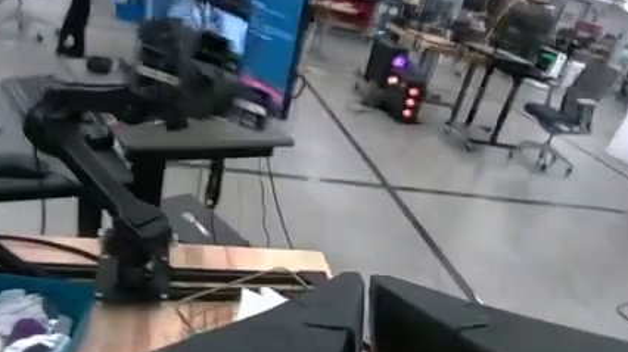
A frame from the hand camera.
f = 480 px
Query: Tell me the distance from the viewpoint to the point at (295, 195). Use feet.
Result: Approximately 10.7 feet.
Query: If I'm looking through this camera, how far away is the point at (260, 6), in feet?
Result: Approximately 3.5 feet.
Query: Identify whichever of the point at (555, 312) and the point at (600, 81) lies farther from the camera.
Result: The point at (600, 81).
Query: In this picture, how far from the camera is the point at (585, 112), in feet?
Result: Approximately 16.6 feet.
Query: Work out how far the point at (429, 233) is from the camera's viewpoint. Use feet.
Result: Approximately 10.6 feet.
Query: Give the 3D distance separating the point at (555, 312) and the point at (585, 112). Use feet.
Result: Approximately 10.3 feet.
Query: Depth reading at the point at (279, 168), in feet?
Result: Approximately 11.5 feet.
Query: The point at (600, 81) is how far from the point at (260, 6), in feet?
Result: Approximately 16.7 feet.
